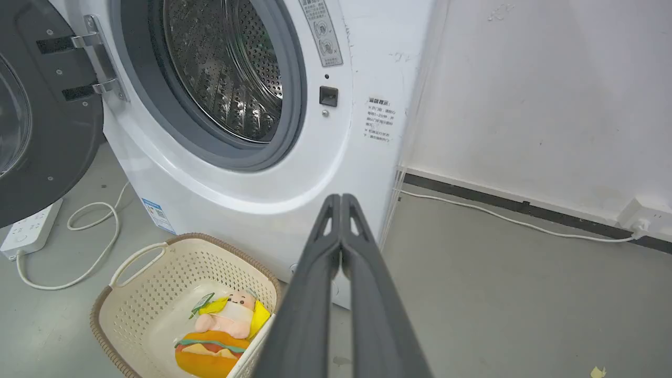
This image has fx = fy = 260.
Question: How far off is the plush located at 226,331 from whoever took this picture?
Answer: 0.469 m

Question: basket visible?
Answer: yes

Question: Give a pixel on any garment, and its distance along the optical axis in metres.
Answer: not in the image

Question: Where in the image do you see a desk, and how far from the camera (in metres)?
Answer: desk not found

